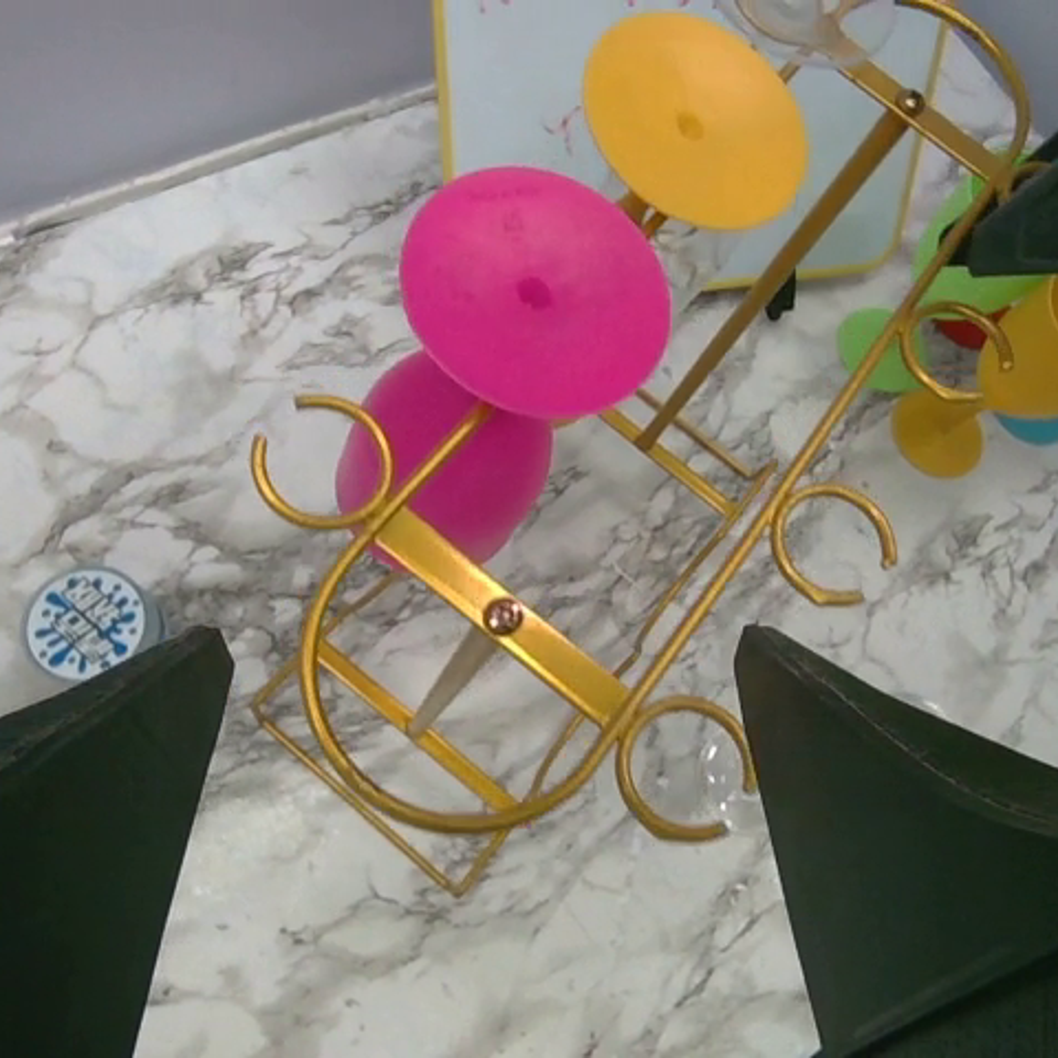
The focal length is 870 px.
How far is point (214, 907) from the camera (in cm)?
47.9
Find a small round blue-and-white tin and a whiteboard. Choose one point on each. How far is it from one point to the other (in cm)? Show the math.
Small round blue-and-white tin: pixel (89, 618), depth ≈ 45.0 cm
Whiteboard: pixel (510, 56), depth ≈ 51.2 cm
Gap across the image ≈ 39.6 cm
Depth gap = 51.2 − 45.0 = 6.2 cm
Distance = √(gap across the image² + depth gap²) = √(39.6² + 6.2²) = 40.1 cm
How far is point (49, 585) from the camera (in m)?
0.45
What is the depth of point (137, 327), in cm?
58.1
